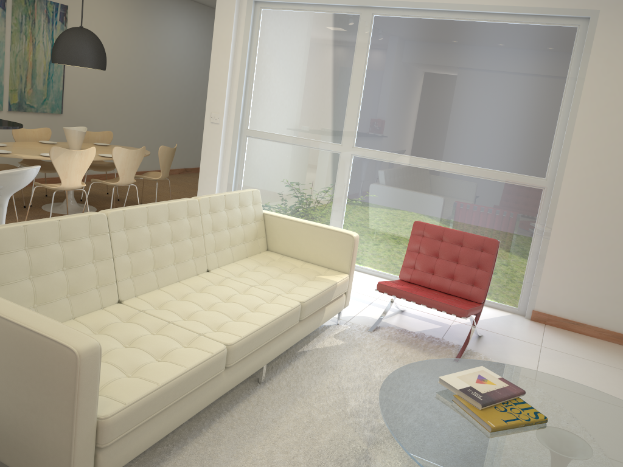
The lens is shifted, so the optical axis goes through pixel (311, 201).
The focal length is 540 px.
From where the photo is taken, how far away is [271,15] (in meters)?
5.80

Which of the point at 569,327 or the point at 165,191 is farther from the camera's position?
the point at 165,191

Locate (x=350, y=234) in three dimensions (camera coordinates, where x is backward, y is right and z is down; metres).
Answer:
(-3.99, 0.29, 0.24)

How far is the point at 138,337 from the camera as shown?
2.57m

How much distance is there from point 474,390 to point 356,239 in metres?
1.69

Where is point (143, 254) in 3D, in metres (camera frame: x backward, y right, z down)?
(-3.11, -0.97, 0.30)

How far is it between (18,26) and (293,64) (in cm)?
384

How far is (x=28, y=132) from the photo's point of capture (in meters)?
6.72

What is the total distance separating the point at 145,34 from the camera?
890 centimetres

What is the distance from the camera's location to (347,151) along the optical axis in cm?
556

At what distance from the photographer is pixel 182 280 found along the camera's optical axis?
11.1 feet

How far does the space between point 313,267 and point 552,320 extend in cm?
232

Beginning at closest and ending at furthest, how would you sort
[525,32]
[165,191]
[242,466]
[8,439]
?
[8,439], [242,466], [525,32], [165,191]

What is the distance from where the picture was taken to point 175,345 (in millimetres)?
2556

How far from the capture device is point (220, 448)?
252cm

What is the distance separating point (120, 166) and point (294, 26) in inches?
97.8

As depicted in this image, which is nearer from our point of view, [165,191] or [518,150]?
[518,150]

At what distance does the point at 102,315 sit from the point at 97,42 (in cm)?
443

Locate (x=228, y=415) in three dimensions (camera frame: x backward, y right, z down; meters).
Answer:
(-2.78, -0.43, 1.11)

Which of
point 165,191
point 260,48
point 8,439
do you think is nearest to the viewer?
point 8,439

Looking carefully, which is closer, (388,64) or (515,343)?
(515,343)

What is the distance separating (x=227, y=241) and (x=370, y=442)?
1.71 metres

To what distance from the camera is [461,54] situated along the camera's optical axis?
4.97 meters
